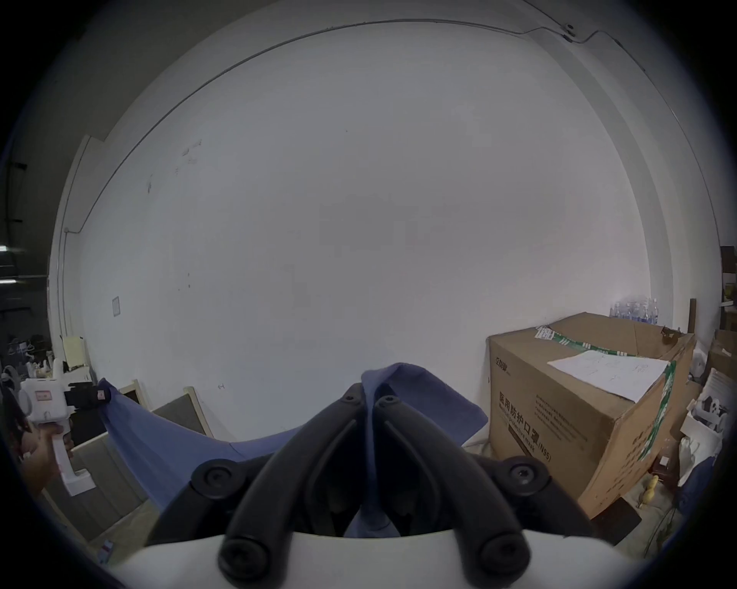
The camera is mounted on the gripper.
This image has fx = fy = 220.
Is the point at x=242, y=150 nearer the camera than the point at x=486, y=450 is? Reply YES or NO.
NO

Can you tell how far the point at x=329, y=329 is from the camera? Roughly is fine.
0.81 metres

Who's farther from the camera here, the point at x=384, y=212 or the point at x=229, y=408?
the point at x=229, y=408

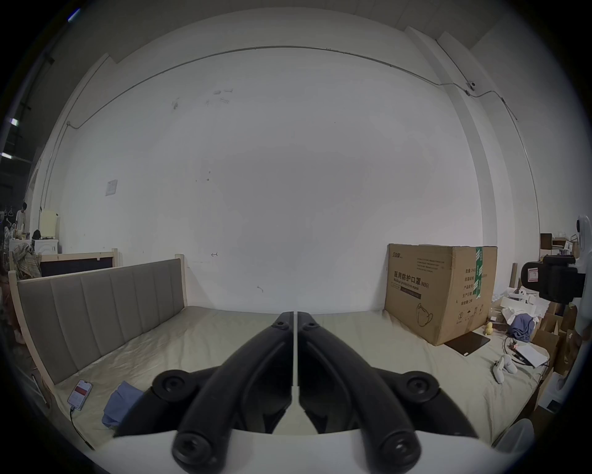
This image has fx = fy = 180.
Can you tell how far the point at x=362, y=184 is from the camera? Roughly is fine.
1.18 metres

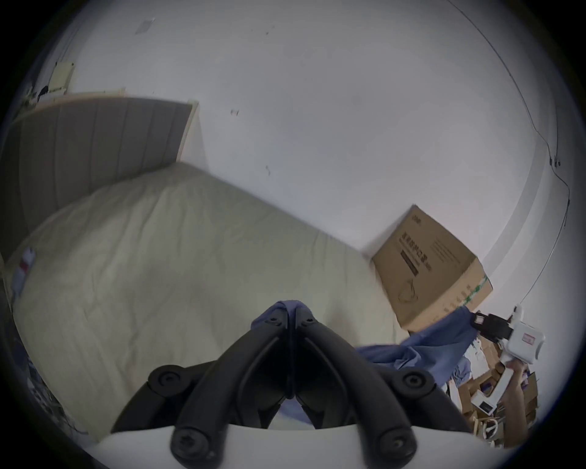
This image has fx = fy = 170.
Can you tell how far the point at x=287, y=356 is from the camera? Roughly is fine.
0.08 metres

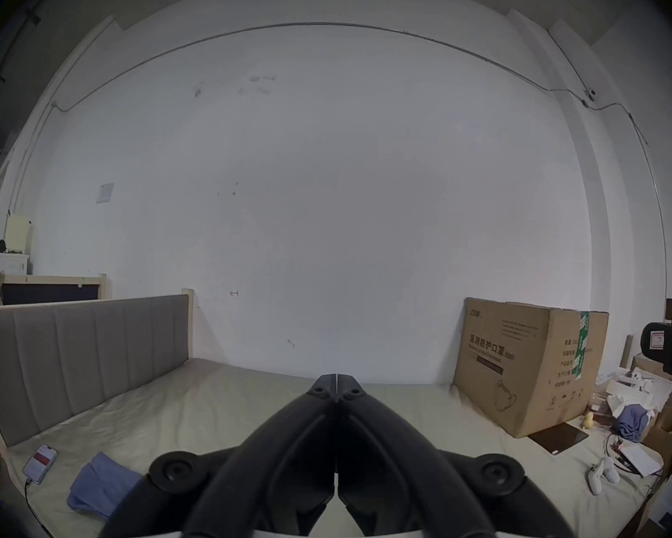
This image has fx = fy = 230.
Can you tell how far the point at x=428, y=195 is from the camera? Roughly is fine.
1.18 metres

